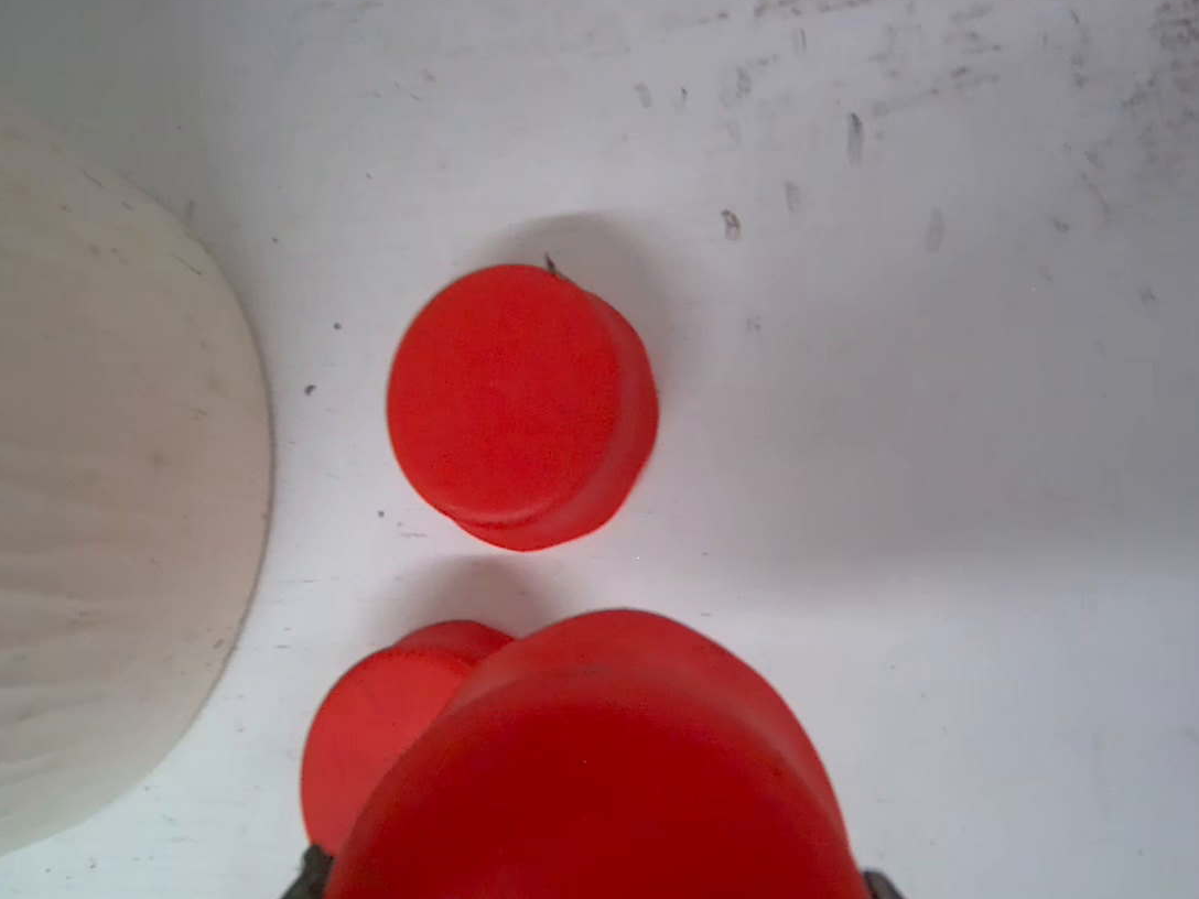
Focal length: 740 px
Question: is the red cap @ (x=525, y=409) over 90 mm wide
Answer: Nope

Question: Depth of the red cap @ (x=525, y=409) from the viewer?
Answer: 184 mm

